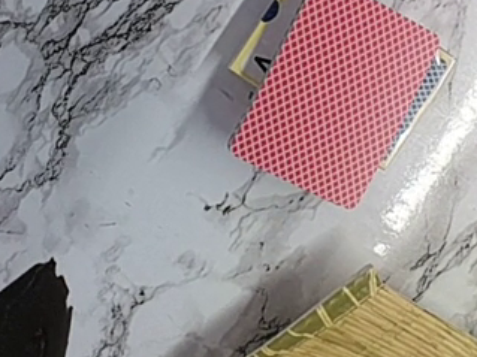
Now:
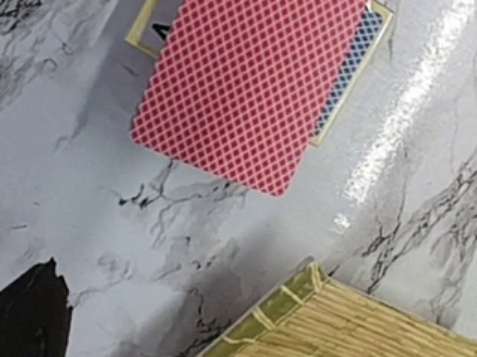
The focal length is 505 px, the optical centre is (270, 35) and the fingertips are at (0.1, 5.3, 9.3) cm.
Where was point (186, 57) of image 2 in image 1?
[285, 87]
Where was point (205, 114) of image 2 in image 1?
[297, 135]
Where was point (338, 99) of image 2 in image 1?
[404, 130]
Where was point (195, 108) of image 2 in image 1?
[288, 130]
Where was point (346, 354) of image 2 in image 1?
[389, 356]
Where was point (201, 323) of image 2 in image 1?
[262, 320]
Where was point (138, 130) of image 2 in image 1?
[238, 146]
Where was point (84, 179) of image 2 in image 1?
[175, 186]
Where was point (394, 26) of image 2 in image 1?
[454, 71]
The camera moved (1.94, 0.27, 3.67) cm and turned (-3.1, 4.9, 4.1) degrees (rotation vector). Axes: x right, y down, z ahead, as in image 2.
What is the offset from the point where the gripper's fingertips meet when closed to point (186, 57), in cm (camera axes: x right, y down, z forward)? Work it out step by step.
Same point in image 1: (285, 87)
Lens distortion: small
Without the rotation = (285, 87) rotated by (3.1, -4.9, -4.1) degrees = (245, 60)
Disparity in x = 245 - 186 = 59 px
Pixels from centre = 245 - 270 = -25 px
Depth = (focal length * move right - pixels from centre * move ahead) / disparity = (505 * 1.94 - (-25) * 3.67) / 59 = (979.7 - (-91.75)) / 59 = 1071.45 / 59 = 18.2 cm
Right of the camera = (x - centre x) * depth / focal length = (186 - 270) * 18.2 / 505 = -3.0 cm
Down from the camera = (y - centre y) * depth / focal length = (57 - 35) * 18.2 / 505 = 0.8 cm
From the fingertips = (right, down, depth) - fingertips = (-3.0, 0.8, 18.2) - (0.1, 5.3, 9.3) = (-3.1, -4.5, 8.9) cm
Would closing now pinch that exact spot? no
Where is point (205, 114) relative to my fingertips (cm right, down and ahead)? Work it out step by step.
Same point in image 1: (297, 135)
Lens distortion: small
Without the rotation = (297, 135) rotated by (3.1, -4.9, -4.1) degrees = (260, 106)
Disparity in x = 260 - 205 = 55 px
Pixels from centre = 260 - 270 = -10 px
Depth = (focal length * move right - pixels from centre * move ahead) / disparity = (505 * 1.94 - (-10) * 3.67) / 55 = (979.7 - (-36.7)) / 55 = 1016.4 / 55 = 18.5 cm
Right of the camera = (x - centre x) * depth / focal length = (205 - 270) * 18.5 / 505 = -2.4 cm
Down from the camera = (y - centre y) * depth / focal length = (114 - 35) * 18.5 / 505 = 2.9 cm
From the fingertips = (right, down, depth) - fingertips = (-2.4, 2.9, 18.5) - (0.1, 5.3, 9.3) = (-2.5, -2.4, 9.2) cm
Would closing now pinch that exact spot? no
